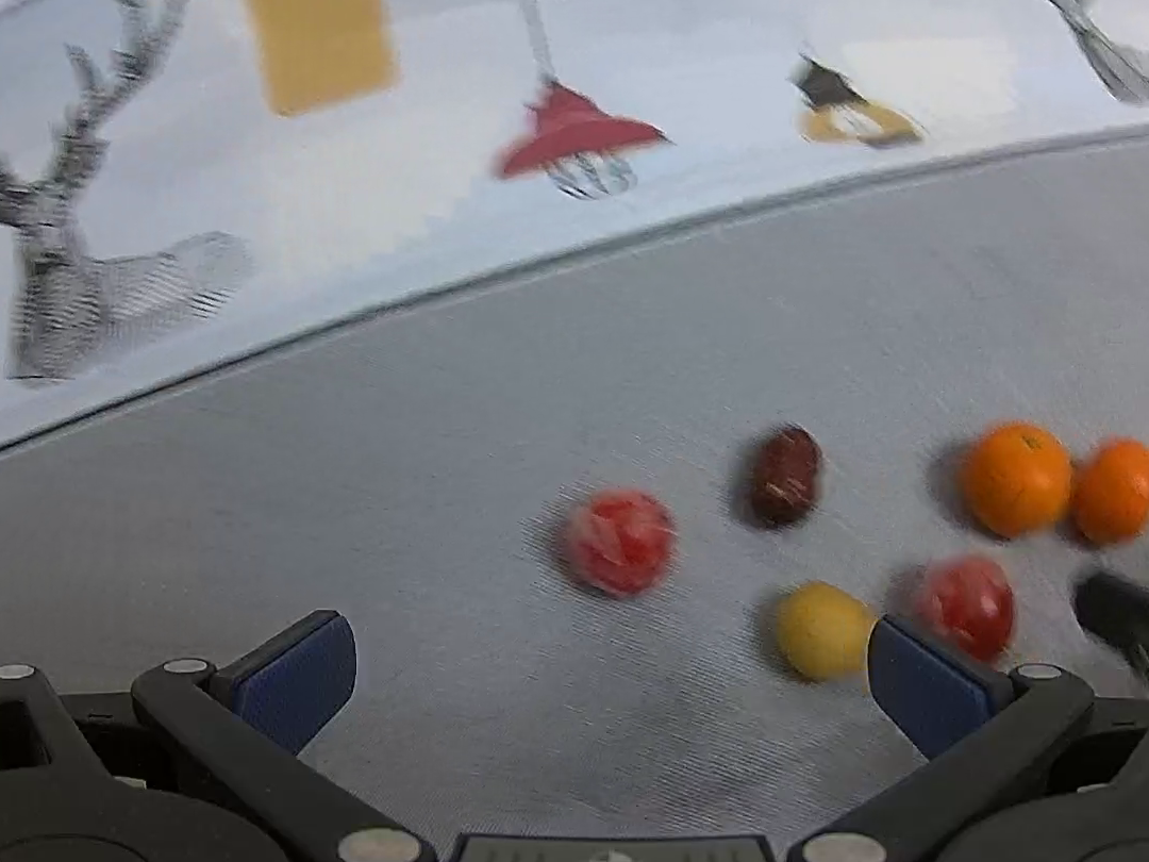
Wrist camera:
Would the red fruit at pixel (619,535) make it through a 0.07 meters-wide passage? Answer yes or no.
Yes
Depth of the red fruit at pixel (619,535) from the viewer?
Around 0.216 meters
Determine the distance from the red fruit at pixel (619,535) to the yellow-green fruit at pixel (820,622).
Around 0.060 meters
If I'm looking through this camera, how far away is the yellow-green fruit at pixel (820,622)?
Around 0.207 meters
